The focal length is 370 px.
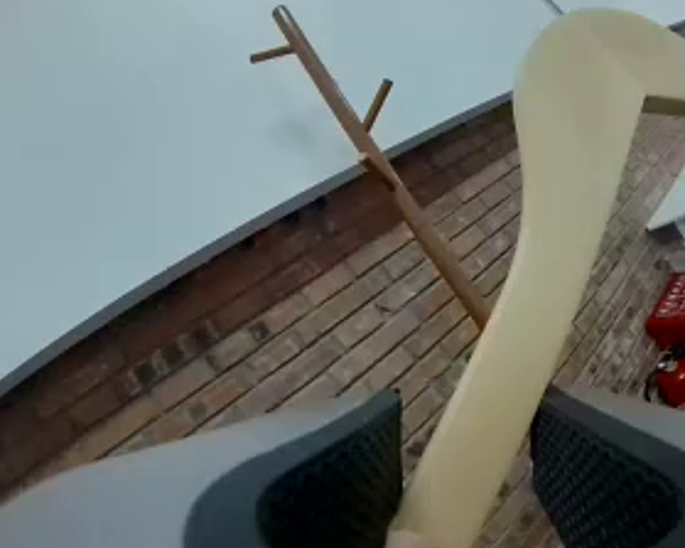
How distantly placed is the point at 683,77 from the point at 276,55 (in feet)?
2.34

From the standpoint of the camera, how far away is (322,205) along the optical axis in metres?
0.90

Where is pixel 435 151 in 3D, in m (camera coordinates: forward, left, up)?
(0.984, -0.253, 0.347)

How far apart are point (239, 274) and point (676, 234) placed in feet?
4.58

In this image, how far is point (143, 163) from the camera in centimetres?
70.0

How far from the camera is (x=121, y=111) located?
0.71m

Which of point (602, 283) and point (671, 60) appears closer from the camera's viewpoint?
point (671, 60)

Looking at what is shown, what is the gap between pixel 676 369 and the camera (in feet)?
2.72

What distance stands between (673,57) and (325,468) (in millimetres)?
166

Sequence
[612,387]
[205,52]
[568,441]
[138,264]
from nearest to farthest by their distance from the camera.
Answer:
1. [568,441]
2. [138,264]
3. [205,52]
4. [612,387]

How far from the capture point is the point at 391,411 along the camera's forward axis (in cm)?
9.6

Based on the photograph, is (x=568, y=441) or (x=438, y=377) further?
(x=438, y=377)

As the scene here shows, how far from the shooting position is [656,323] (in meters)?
0.91

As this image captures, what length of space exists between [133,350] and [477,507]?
0.84 m

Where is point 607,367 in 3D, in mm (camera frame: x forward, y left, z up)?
(907, -756, -308)

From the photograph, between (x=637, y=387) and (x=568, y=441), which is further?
(x=637, y=387)

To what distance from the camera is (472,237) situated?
942 mm

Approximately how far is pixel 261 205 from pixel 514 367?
0.69 m

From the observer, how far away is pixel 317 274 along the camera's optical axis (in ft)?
2.84

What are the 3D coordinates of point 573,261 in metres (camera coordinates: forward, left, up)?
(0.084, -0.060, 0.002)

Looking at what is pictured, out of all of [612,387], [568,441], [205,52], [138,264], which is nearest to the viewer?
[568,441]

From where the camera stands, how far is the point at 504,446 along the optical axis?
8.7cm

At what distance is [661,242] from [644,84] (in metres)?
1.42
